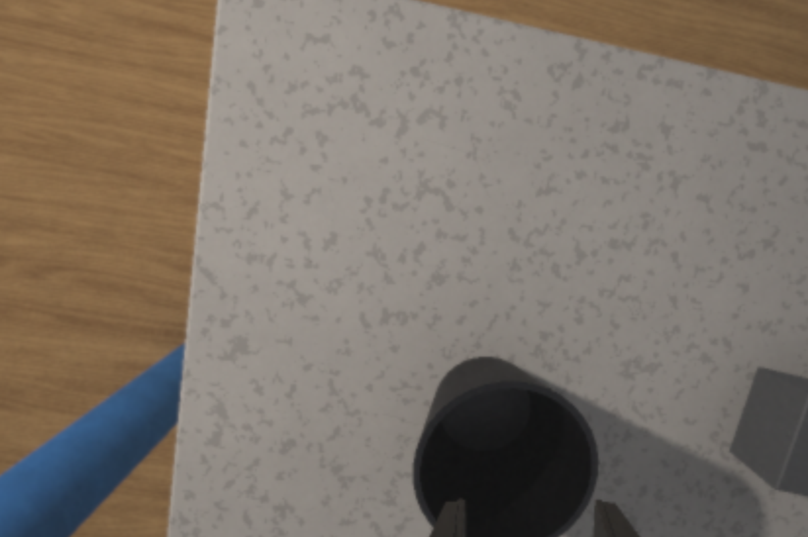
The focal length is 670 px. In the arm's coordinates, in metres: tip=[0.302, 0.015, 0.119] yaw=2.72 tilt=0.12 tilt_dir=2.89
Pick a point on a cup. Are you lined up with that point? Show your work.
Cup: at (505, 457)
Spot straight below the gripper: (481, 386)
Gap right in the image ≈ 0.019 m
Gap up in the image ≈ -0.060 m
Image right, in the arm's axes = (cos(yaw), sin(yaw)) = (cos(2.72), sin(2.72)) = (-0.912, 0.409)
Image up, in the arm's axes = (-sin(yaw), cos(yaw)) = (-0.409, -0.912)
Move = gap right × image right + gap up × image up = 0.019 × (-0.912, 0.409) + (-0.060) × (-0.409, -0.912) = (0.007, 0.062) m
New position = tip + move = (0.302, 0.015) + (0.007, 0.062) = (0.309, 0.077) m
Length of the move = √(0.007² + 0.062²) = 0.062 m
Lined up (within 0.02 m)? 0.062 ≥ 0.02, so no
